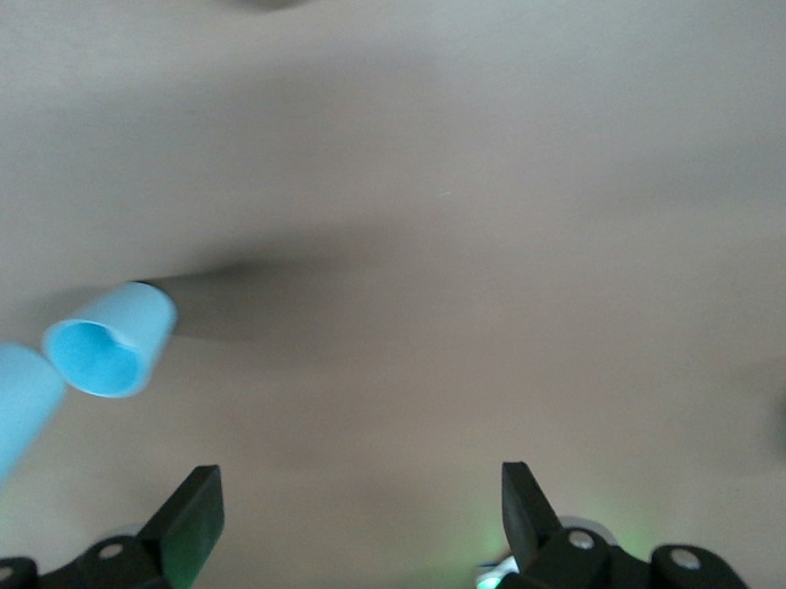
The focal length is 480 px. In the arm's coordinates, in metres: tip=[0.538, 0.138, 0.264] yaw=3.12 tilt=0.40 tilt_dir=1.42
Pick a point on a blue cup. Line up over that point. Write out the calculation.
Blue cup: pixel (105, 349)
Where the gripper would land: (395, 209)
Gap right in the image ≈ -0.249 m
Gap up in the image ≈ -0.104 m
Image right, in the arm's axes = (cos(yaw), sin(yaw)) = (cos(3.12), sin(3.12)) = (-1.000, 0.022)
Image up, in the arm's axes = (-sin(yaw), cos(yaw)) = (-0.022, -1.000)
Move = gap right × image right + gap up × image up = -0.249 × (-1.000, 0.022) + (-0.104) × (-0.022, -1.000) = (0.251, 0.099) m
New position = tip + move = (0.538, 0.138) + (0.251, 0.099) = (0.789, 0.237) m
Distance to move = √(0.251² + 0.099²) = 0.270 m
Lined up before the move (within 0.02 m)? 0.270 ≥ 0.02, so no
